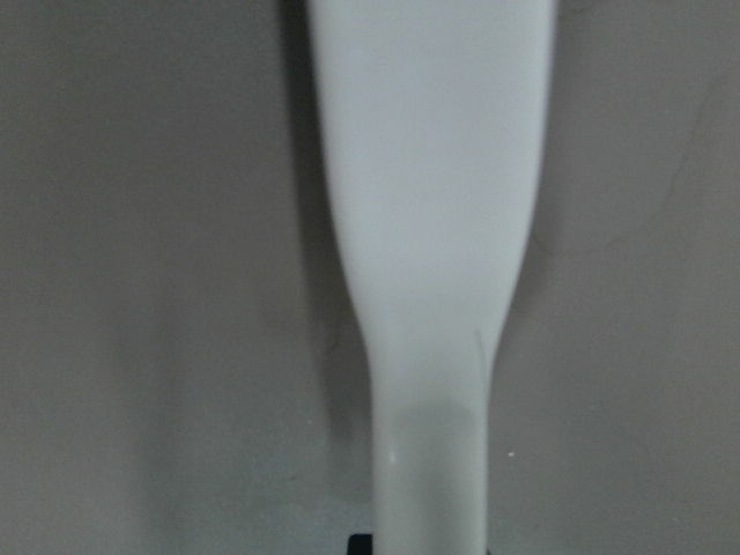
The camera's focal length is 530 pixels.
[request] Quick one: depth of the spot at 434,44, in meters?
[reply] In this image, the depth of the spot at 434,44 is roughly 0.124 m.
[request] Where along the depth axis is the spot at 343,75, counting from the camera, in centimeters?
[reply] The spot at 343,75 lies at roughly 12.7 cm from the camera.
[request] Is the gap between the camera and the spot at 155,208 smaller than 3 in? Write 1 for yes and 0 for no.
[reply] 0
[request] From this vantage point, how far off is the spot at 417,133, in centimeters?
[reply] From the viewpoint of this photo, the spot at 417,133 is 13.0 cm away.
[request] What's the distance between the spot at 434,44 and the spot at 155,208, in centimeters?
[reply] The real-world distance between the spot at 434,44 and the spot at 155,208 is approximately 8.3 cm.
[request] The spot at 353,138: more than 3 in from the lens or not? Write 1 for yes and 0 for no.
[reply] 1
